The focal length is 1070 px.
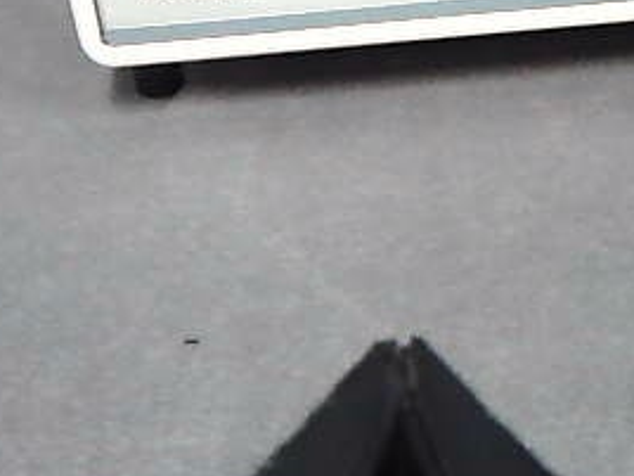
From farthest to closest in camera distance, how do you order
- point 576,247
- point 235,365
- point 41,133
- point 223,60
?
point 223,60
point 41,133
point 576,247
point 235,365

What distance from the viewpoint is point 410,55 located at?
1.406 ft

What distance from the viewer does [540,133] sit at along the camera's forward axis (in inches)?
14.73

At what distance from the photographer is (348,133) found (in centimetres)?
38.7

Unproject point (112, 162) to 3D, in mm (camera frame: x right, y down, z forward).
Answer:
(-72, -27, 388)

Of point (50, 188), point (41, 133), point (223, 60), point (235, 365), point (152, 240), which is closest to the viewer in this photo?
point (235, 365)

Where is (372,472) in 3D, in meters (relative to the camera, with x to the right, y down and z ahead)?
(0.005, 0.021, 0.100)

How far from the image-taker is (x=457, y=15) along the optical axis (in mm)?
378

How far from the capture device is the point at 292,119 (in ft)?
1.305

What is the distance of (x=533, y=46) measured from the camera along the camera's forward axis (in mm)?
424

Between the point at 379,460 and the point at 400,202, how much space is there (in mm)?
251

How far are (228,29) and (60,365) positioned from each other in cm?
13.8

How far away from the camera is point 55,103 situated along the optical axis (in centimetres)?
42.4

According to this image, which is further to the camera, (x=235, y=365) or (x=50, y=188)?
(x=50, y=188)

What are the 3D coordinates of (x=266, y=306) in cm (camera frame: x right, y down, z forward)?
(-1.5, 2.0, 31.8)

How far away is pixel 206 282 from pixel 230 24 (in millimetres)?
104

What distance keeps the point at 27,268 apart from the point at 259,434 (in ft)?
0.349

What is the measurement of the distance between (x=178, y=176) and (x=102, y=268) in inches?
2.01

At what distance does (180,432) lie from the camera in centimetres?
28.5

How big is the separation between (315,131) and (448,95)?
0.053m

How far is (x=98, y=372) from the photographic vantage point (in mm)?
305

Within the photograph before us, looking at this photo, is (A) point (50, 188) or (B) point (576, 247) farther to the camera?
(A) point (50, 188)

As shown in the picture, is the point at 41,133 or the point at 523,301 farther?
the point at 41,133
